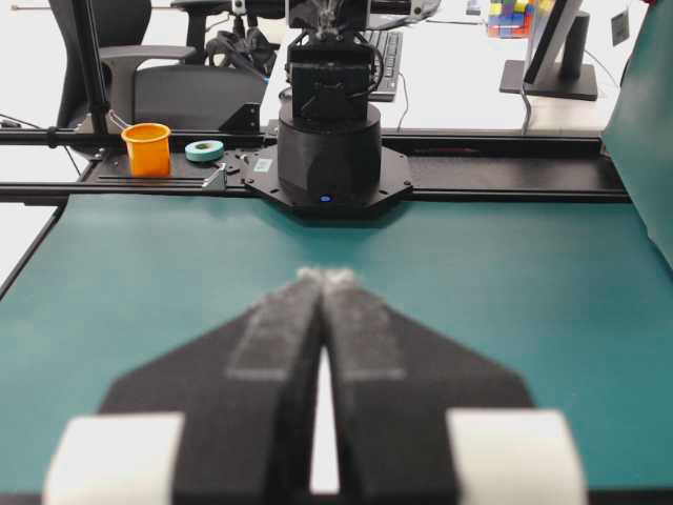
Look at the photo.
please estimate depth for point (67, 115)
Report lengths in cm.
168.0 cm
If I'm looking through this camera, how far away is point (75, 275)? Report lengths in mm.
669 mm
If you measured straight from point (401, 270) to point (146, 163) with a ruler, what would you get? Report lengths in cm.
36.3 cm
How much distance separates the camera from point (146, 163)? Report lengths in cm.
84.7 cm
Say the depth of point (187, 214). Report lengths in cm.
78.3 cm
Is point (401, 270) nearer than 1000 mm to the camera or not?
yes
